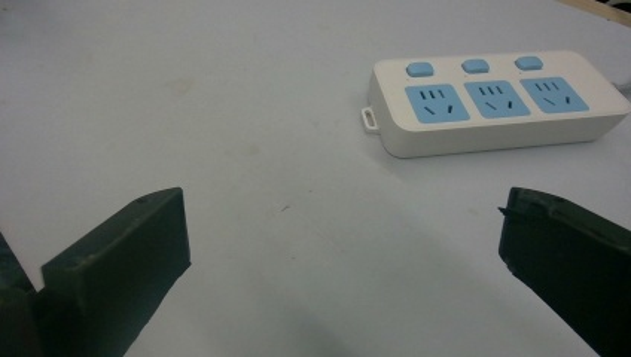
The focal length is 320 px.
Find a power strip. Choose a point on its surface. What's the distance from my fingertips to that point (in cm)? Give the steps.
Where the fingertips would meet: pixel (340, 197), depth ≈ 11.2 cm
Power strip: pixel (487, 101), depth ≈ 21.1 cm
Forward = object depth - fingertip depth = 21.1 - 11.2 = 9.9 cm
Right of the fingertips ≈ 10.4 cm
Down from the fingertips ≈ -5.7 cm
Total distance = √(forward² + right² + down²) = √(9.9² + 10.4² + (-5.7)²) = 15.4 cm
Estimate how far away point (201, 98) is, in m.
0.243
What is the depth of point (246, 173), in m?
0.206
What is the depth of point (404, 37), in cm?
30.0
